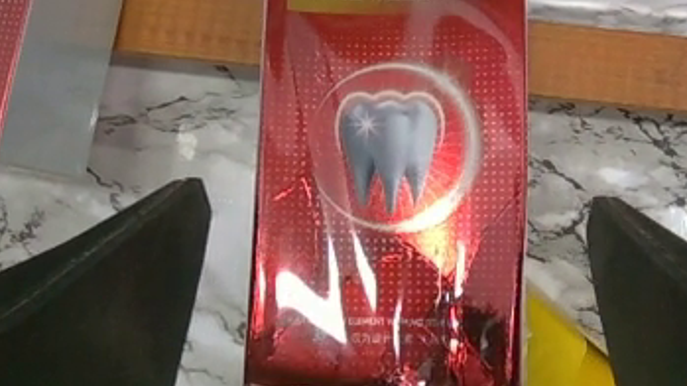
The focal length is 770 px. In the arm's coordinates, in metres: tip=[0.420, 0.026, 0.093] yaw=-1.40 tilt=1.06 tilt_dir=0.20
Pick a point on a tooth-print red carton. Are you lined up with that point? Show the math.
Tooth-print red carton: at (392, 119)
Spot straight below the gripper: (392, 219)
Offset right in the image ≈ 0.001 m
Offset up in the image ≈ 0.021 m
Image right, in the arm's axes = (cos(yaw), sin(yaw)) = (cos(-1.40), sin(-1.40)) = (0.170, -0.985)
Image up, in the arm's axes = (-sin(yaw), cos(yaw)) = (0.985, 0.170)
Move = offset right × image right + offset up × image up = 0.001 × (0.170, -0.985) + 0.021 × (0.985, 0.170) = (0.021, 0.003) m
Goal = tip + move = (0.420, 0.026) + (0.021, 0.003) = (0.441, 0.029) m
Length of the move = √(0.021² + 0.003²) = 0.021 m
Lined up (within 0.02 m)? 0.021 ≥ 0.02, so no
